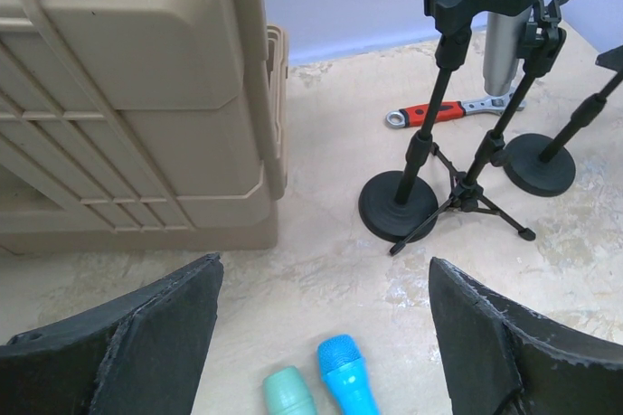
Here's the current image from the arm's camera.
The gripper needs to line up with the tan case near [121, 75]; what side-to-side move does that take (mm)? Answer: left: 78
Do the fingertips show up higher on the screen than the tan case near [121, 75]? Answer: no
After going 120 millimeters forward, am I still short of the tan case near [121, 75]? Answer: no
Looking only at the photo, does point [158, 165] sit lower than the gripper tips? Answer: no
